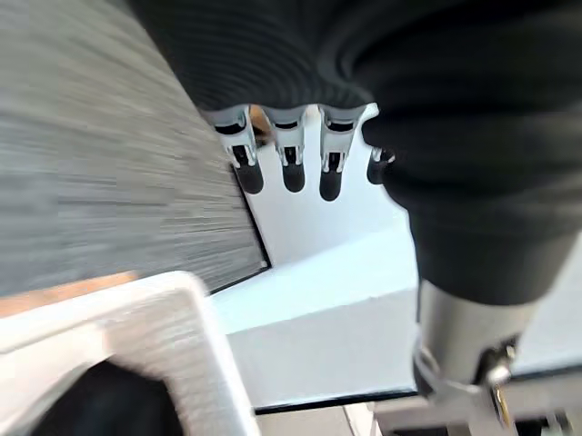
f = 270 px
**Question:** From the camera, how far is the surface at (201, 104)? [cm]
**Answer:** approximately 7.7 centimeters

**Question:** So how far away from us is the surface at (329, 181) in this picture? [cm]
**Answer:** approximately 19.3 centimeters

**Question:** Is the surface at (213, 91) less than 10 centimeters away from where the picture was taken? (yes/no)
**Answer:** yes

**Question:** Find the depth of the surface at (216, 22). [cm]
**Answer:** approximately 4.7 centimeters

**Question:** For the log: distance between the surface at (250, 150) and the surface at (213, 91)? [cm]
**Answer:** approximately 7.4 centimeters

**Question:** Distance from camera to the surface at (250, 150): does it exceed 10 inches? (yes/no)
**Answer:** no

